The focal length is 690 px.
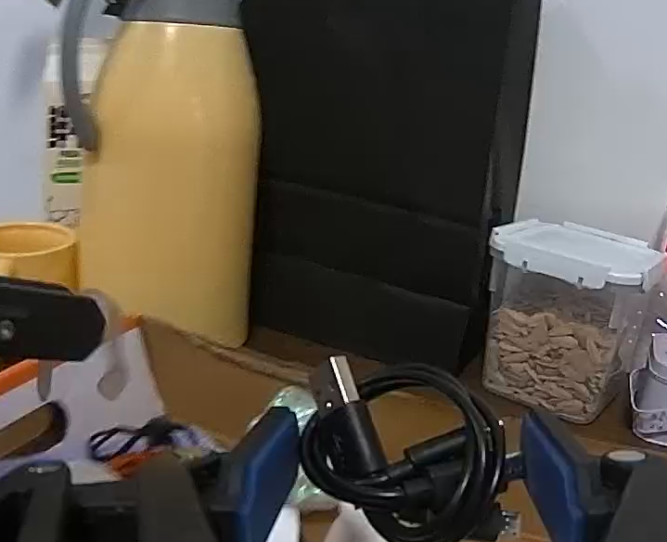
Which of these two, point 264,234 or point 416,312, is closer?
point 416,312

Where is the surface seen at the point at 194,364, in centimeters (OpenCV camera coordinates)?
(-8.4, 5.6, 40.7)

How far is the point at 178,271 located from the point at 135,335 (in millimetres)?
88

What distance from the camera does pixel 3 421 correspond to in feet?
1.021

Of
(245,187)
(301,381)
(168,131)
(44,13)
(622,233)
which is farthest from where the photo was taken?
(44,13)

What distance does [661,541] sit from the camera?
6.8cm

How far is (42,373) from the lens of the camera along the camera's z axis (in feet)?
1.114

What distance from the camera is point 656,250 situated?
20.68 inches

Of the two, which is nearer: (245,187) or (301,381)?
(301,381)

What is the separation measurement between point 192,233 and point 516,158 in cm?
26.8

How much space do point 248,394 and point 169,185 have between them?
164 mm

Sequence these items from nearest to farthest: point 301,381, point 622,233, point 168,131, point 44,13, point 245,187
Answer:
point 301,381
point 168,131
point 245,187
point 622,233
point 44,13

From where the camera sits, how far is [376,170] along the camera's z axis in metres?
0.541

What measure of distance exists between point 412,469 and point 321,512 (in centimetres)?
22.7

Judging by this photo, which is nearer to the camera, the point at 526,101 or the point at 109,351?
the point at 109,351

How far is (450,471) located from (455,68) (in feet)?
1.337

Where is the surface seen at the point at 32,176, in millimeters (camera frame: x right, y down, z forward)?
(-421, -127, 889)

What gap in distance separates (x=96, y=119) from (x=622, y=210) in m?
0.435

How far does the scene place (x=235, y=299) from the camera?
20.90 inches

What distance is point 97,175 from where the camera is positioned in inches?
18.67

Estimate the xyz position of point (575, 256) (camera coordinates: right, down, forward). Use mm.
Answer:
(167, -10, 459)

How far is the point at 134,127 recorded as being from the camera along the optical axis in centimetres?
45.6

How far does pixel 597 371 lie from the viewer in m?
0.466
